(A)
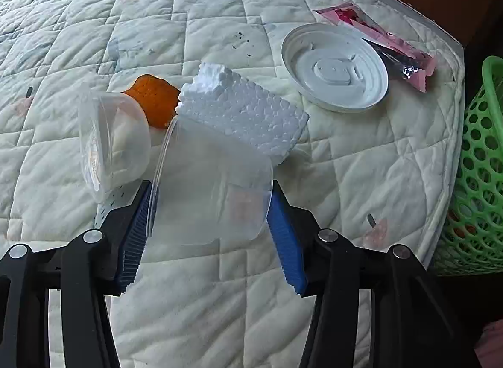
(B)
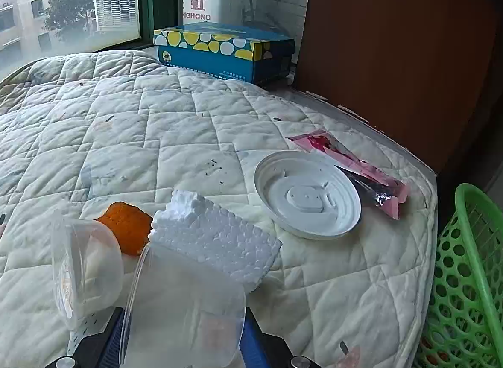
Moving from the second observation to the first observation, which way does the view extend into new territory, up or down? Down.
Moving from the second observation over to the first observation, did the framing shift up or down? Down.
